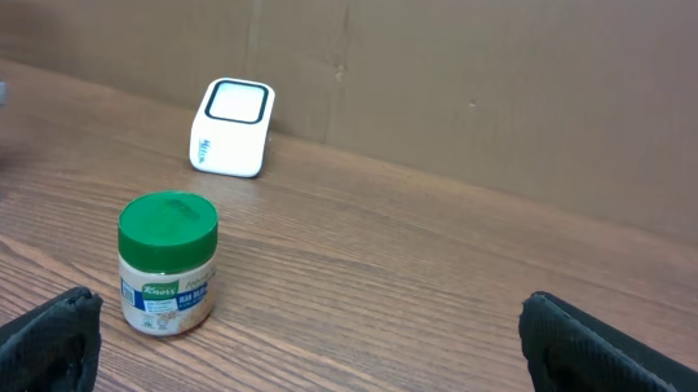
gap fingertips the green lid (mm) = 201
